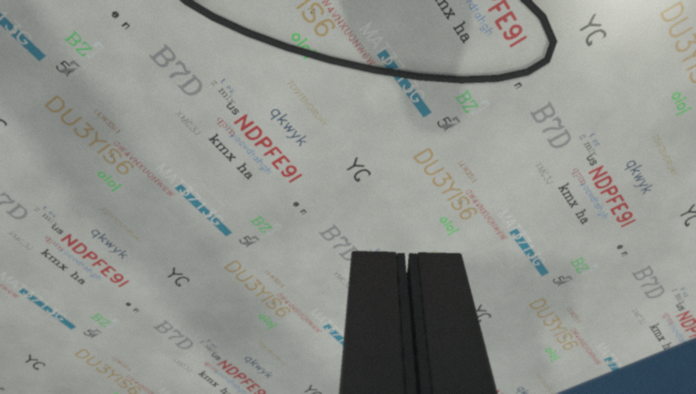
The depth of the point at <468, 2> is thirty-five centimetres.
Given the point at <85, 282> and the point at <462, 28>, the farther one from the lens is the point at <85, 282>.
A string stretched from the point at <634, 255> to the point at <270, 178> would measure twenty-five centimetres.
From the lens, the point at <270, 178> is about forty-one centimetres away.
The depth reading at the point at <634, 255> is forty-five centimetres.
